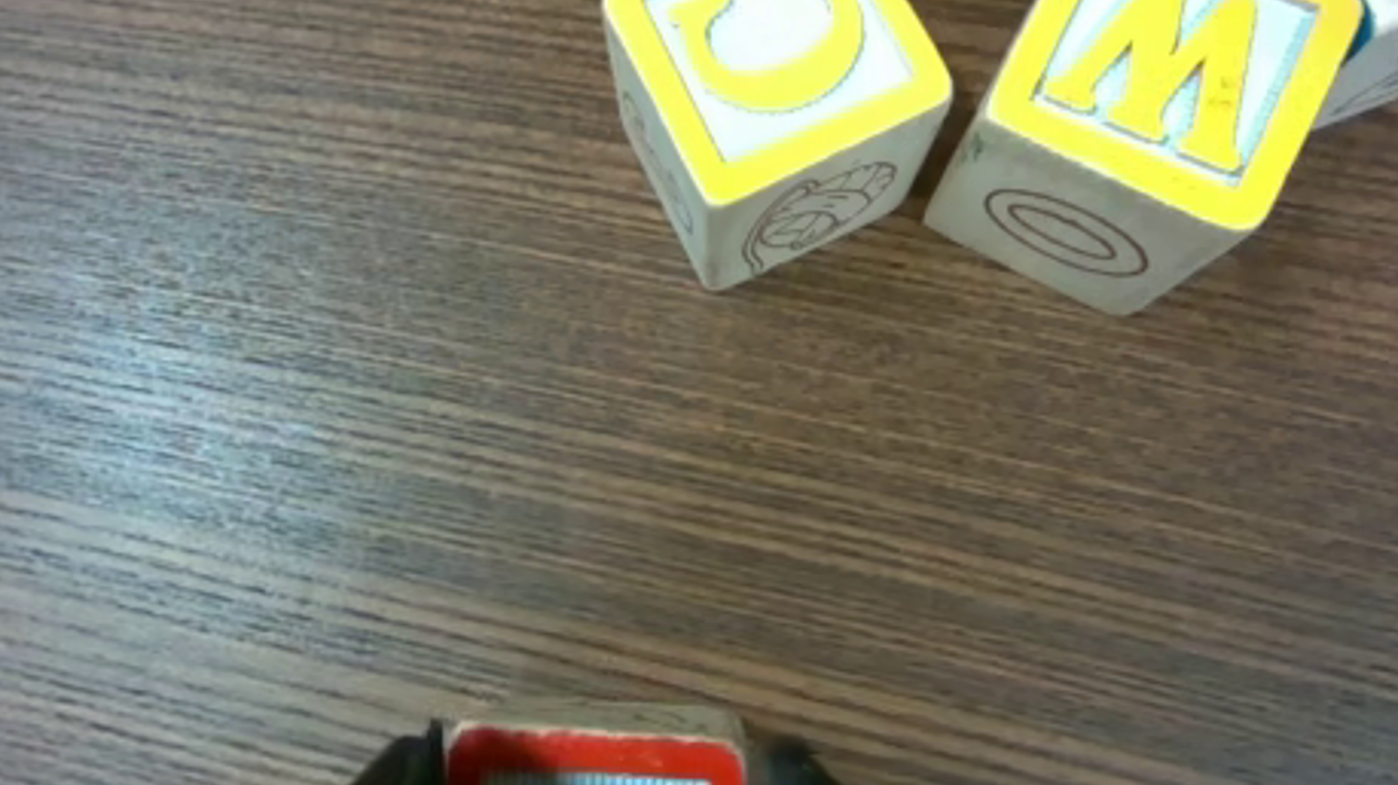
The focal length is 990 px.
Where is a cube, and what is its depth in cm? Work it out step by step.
Pixel: (1140, 129)
Opposite edges: (1011, 46), (1284, 182)
Span in the image = sqrt((1284 - 1011)**2 + (182 - 46)**2) = 305 px
True span ~ 3.0 cm
Distance = focal length * true span / span in the image = 990 * 3.0 / 305 = 9.7 cm
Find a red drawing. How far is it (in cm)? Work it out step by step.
Pixel: (1066, 230)
Opposite edges: (988, 202), (1147, 265)
Span in the image = sqrt((1147 - 988)**2 + (265 - 202)**2) = 171 px
True span ~ 1.9 cm
Distance = focal length * true span / span in the image = 990 * 1.9 / 171 = 11.0 cm
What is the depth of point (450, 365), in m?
0.136
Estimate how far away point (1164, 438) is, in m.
0.125
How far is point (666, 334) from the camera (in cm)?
13.4
